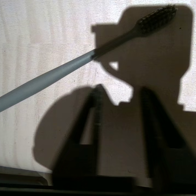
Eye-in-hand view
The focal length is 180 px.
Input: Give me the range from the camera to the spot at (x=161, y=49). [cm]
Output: 11 cm.
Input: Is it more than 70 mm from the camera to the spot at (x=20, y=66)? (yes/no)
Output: Yes.
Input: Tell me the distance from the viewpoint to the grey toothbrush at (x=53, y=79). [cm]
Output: 14 cm.
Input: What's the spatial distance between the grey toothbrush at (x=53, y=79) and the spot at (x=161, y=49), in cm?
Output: 8 cm.
